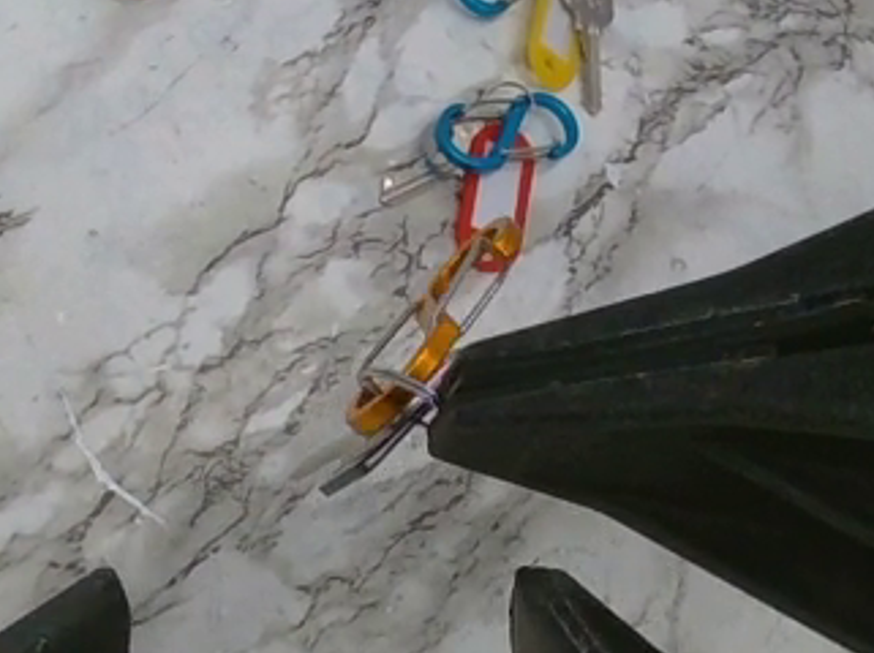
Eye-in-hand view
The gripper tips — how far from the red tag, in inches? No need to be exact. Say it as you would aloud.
Eight inches
